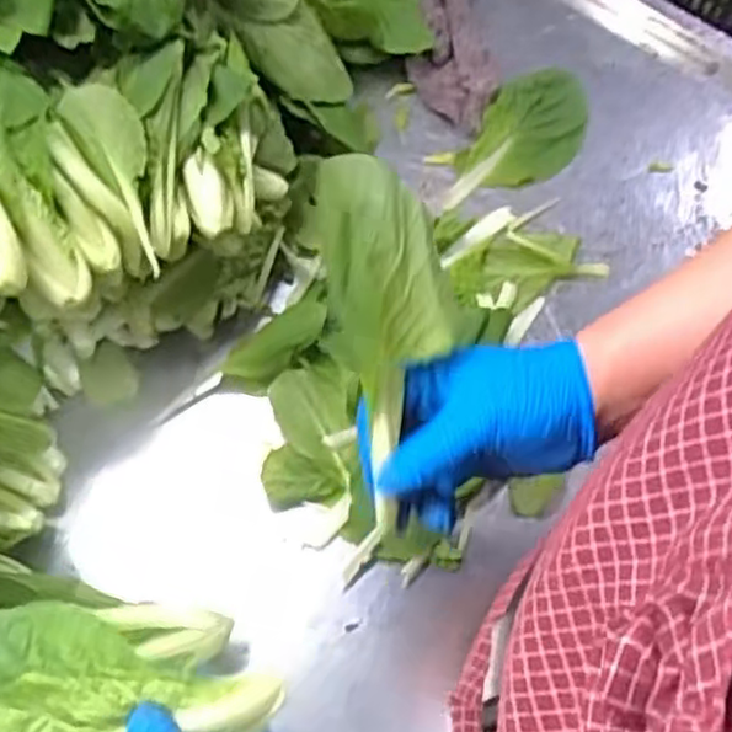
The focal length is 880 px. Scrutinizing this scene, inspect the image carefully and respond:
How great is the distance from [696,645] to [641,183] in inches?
21.07

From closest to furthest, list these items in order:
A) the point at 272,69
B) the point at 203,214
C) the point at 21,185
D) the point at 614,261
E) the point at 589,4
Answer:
1. the point at 21,185
2. the point at 203,214
3. the point at 272,69
4. the point at 614,261
5. the point at 589,4

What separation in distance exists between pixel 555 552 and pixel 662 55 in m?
0.580

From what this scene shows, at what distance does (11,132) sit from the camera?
43.2cm

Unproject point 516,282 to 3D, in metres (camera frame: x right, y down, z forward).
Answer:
(0.108, -0.061, 0.643)

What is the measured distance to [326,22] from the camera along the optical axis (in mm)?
630

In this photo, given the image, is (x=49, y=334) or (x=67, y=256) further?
(x=49, y=334)

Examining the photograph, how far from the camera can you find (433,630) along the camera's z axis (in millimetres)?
557

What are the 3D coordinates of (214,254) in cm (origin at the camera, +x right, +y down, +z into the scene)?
(-9.9, -7.3, 57.2)

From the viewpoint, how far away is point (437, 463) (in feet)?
1.388

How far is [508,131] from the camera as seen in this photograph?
696 mm

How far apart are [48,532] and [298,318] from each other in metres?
0.211

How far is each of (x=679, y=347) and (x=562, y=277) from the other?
225 millimetres

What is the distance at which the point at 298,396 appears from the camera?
594mm

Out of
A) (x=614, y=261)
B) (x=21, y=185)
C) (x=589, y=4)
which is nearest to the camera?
(x=21, y=185)

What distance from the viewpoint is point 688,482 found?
0.259 m

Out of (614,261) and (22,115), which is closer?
(22,115)

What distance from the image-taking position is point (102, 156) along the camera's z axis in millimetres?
467

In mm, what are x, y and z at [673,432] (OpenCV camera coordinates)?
(90, 19, 267)

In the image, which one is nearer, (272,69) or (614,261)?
(272,69)

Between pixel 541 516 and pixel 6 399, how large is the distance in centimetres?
33.6

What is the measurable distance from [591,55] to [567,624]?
0.572 m

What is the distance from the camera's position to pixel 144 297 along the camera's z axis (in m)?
0.546
